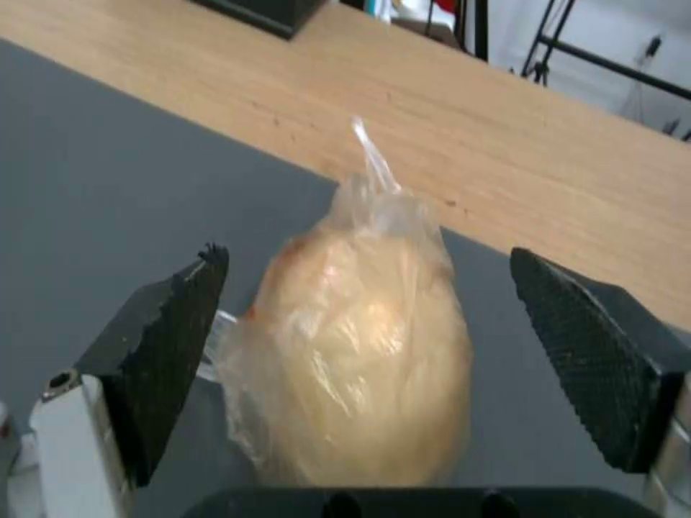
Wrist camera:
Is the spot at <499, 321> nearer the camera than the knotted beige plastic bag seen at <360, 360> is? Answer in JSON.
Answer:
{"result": false}
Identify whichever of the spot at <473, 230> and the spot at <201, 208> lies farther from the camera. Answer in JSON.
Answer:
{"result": "spot at <473, 230>"}
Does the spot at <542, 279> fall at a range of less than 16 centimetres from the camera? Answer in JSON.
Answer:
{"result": true}
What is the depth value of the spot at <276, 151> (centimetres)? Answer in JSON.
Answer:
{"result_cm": 22.3}
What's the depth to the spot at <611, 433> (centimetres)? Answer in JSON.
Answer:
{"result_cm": 8.2}
